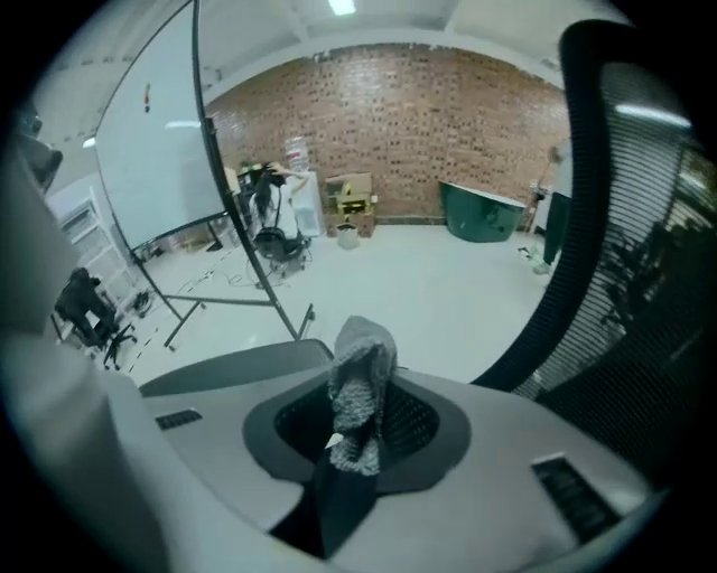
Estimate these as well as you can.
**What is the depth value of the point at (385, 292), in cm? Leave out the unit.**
139.2

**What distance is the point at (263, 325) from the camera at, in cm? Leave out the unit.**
125.3

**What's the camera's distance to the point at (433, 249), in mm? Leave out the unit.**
1814

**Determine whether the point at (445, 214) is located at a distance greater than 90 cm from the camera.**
yes

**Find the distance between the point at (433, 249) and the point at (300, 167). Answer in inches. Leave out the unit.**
75.9

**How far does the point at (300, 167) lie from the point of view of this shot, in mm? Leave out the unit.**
1835

